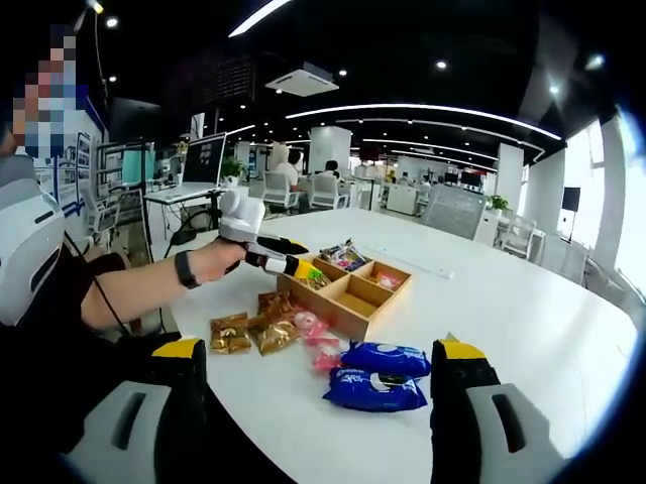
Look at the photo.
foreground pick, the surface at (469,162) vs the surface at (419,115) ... The surface at (419,115)
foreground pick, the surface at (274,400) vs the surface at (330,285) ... The surface at (274,400)
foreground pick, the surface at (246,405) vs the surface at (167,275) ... The surface at (246,405)
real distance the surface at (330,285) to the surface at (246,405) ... 24.2 cm
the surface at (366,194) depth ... 387.0 cm
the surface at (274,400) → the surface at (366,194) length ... 397.3 cm
